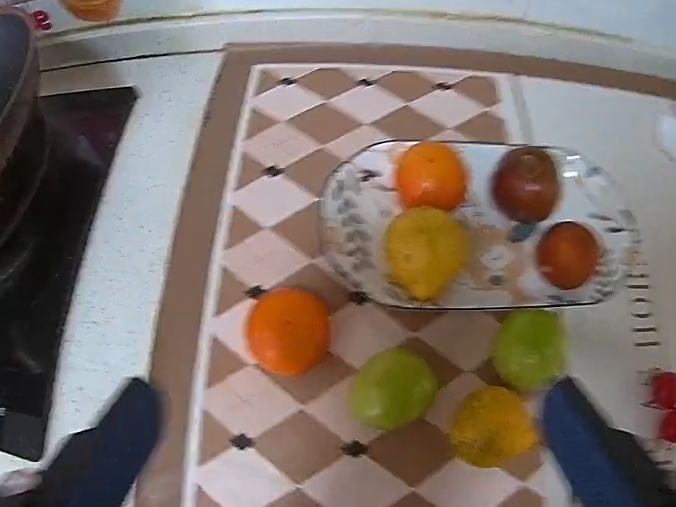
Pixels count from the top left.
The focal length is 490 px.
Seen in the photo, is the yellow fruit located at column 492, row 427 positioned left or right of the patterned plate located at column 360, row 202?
Right

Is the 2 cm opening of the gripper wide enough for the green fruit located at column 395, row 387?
No

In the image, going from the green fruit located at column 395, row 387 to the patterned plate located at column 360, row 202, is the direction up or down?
Up

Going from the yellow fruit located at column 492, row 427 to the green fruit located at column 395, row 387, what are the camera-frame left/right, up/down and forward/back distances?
Left 6.2 cm, up 2.4 cm, forward 1.9 cm

